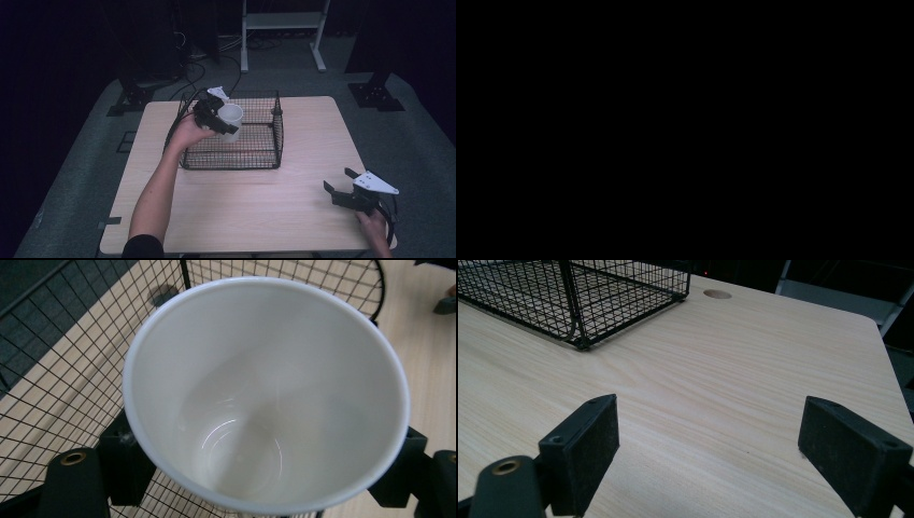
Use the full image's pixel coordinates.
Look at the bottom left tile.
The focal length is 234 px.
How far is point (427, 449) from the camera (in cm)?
25.6
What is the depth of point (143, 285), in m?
0.374
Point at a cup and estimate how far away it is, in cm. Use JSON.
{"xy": [266, 393], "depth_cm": 10.6}
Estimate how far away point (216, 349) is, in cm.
8.2
